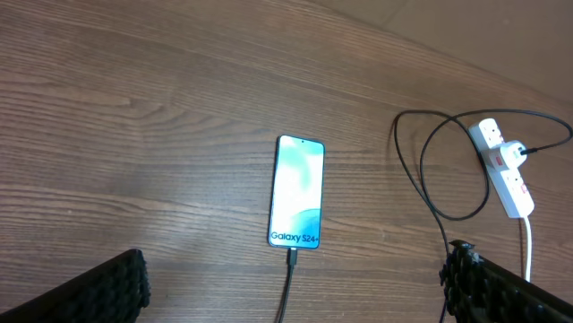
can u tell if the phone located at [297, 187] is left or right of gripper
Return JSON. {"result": "right"}
